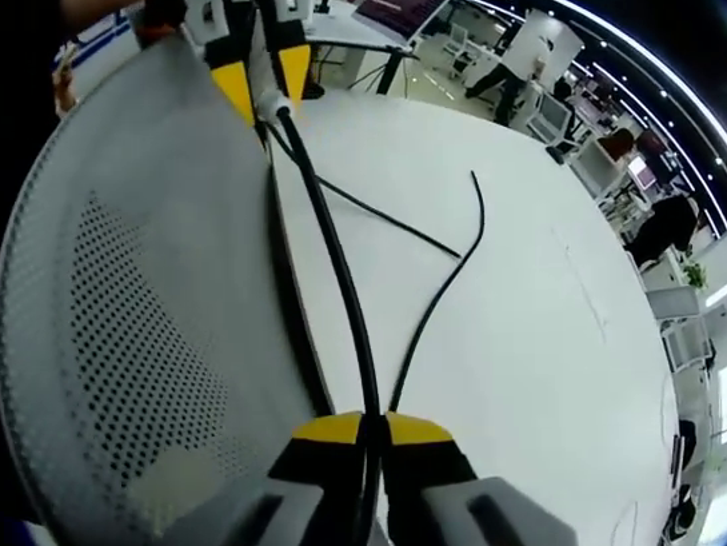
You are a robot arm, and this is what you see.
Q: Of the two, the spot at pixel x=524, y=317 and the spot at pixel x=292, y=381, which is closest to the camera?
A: The spot at pixel x=292, y=381
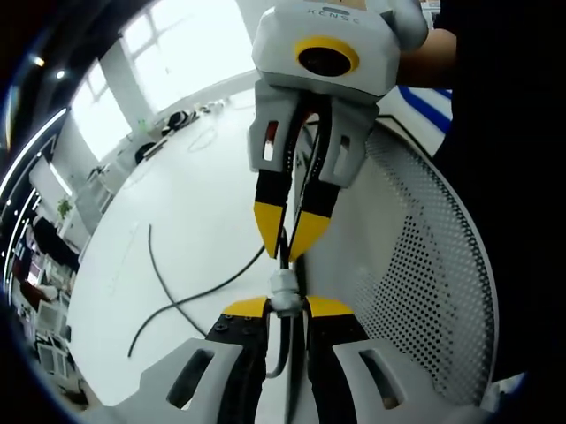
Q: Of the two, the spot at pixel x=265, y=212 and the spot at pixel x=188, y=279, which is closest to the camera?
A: The spot at pixel x=265, y=212
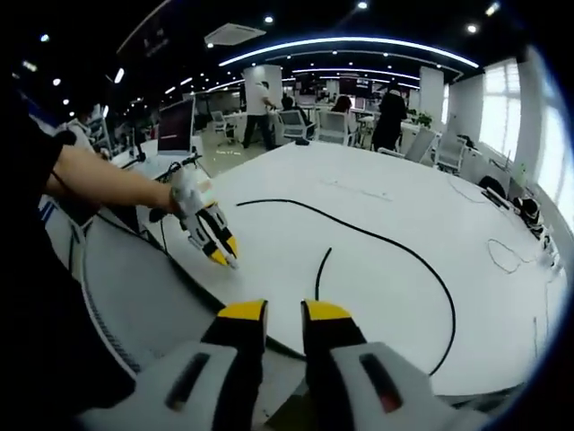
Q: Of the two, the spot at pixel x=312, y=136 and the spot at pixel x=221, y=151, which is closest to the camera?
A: The spot at pixel x=312, y=136
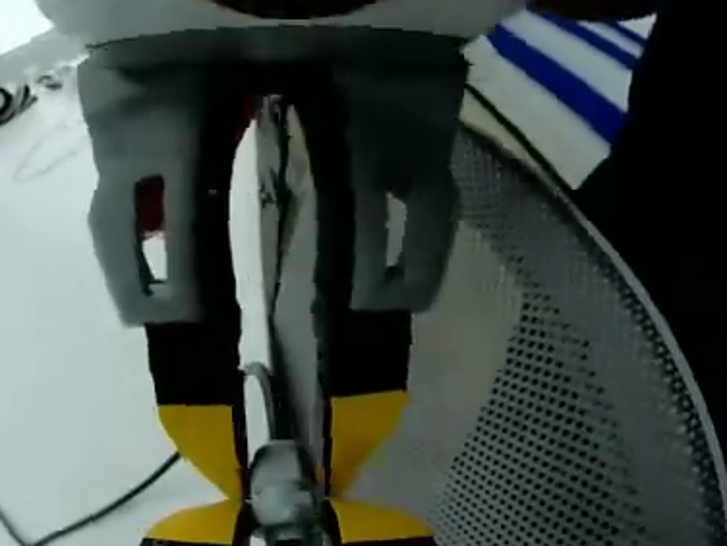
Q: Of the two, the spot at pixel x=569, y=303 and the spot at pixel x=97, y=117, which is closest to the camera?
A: The spot at pixel x=97, y=117
